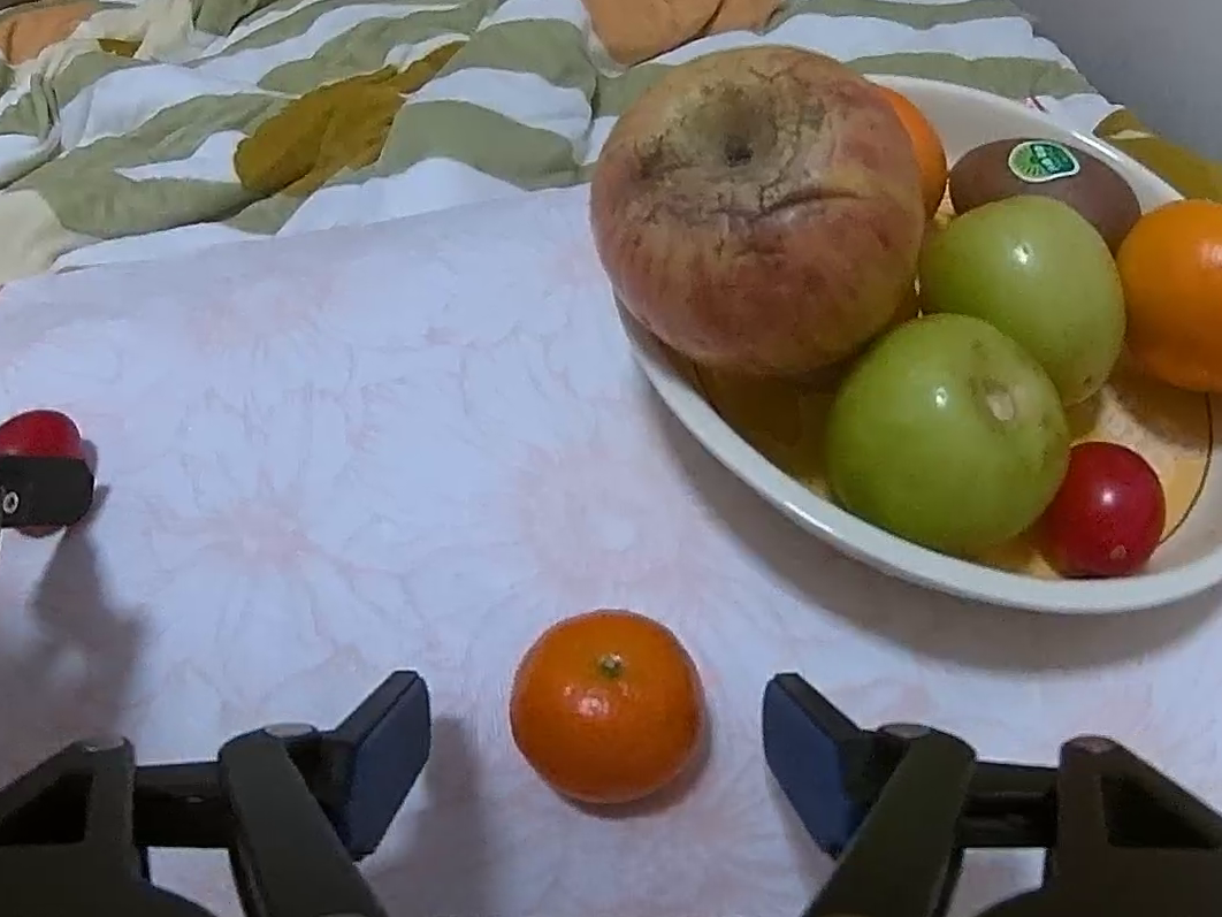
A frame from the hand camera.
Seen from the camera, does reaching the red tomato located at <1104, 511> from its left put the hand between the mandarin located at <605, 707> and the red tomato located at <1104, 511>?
yes
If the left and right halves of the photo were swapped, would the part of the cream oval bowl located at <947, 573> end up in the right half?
no
